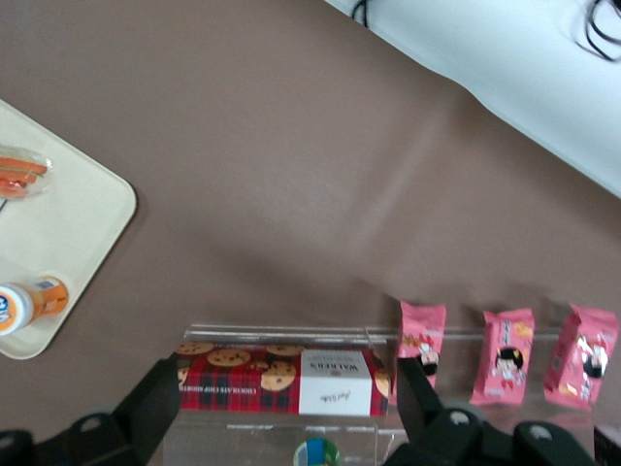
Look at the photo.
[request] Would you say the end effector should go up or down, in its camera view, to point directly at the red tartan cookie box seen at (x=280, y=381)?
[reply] down
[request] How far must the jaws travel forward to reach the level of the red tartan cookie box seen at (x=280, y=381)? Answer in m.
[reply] 0.208
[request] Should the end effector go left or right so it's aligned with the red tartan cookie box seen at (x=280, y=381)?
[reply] left
